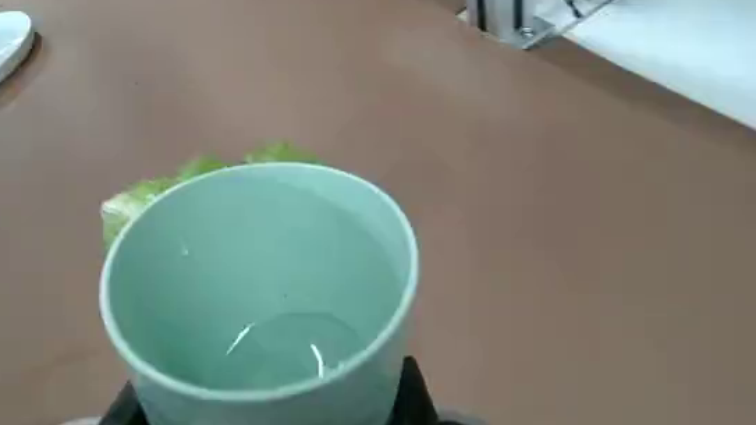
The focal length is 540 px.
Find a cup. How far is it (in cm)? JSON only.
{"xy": [259, 287], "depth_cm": 15.5}
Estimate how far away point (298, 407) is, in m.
0.093
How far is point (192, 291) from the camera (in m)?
0.142
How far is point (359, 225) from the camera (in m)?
0.131
